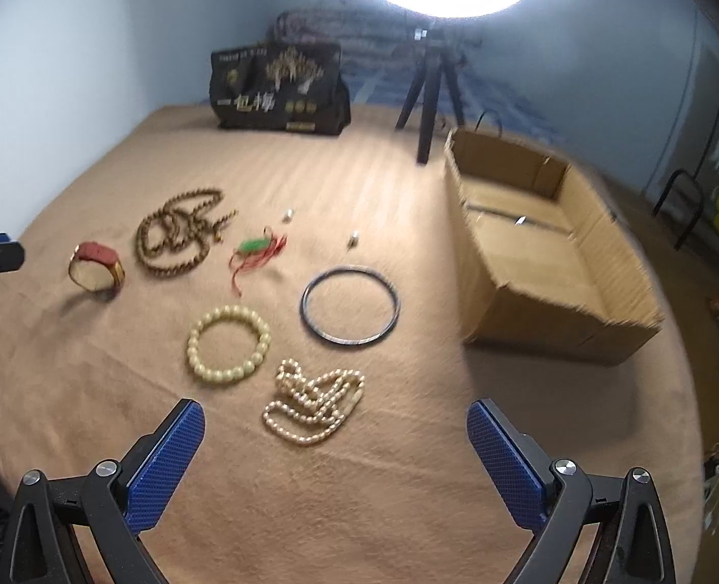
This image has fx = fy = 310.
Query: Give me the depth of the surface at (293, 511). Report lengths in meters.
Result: Approximately 0.136 m
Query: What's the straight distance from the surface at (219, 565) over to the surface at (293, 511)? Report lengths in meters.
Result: Approximately 0.057 m
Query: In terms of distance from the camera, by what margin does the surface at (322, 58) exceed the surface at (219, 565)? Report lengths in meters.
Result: Approximately 0.245 m
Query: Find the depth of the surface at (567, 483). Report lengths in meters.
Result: Approximately 0.055 m
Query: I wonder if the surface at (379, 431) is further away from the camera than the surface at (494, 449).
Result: Yes
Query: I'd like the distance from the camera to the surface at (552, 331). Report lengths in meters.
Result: Approximately 0.175 m
